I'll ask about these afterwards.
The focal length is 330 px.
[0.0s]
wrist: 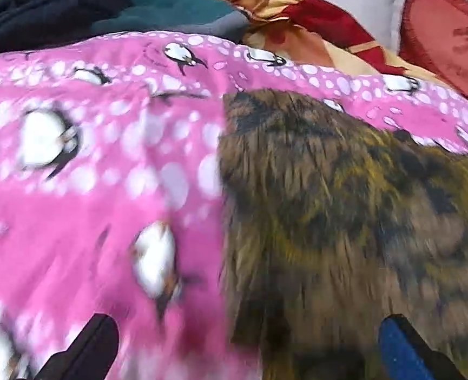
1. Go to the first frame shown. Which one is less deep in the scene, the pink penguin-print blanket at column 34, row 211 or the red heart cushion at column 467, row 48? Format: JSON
{"estimate": "pink penguin-print blanket"}
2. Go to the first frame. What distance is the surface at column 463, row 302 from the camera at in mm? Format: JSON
{"estimate_mm": 157}
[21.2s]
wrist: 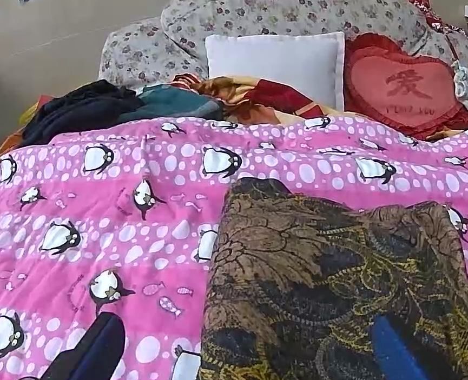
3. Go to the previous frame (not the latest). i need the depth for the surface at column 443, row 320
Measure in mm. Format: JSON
{"estimate_mm": 153}
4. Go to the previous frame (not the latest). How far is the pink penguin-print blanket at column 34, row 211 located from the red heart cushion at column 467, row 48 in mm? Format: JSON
{"estimate_mm": 818}
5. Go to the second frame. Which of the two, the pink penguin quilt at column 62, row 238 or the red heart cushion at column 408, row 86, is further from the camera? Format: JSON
{"estimate": "red heart cushion"}
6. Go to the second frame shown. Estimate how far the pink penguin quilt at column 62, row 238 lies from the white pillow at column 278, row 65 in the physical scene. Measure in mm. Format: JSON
{"estimate_mm": 738}
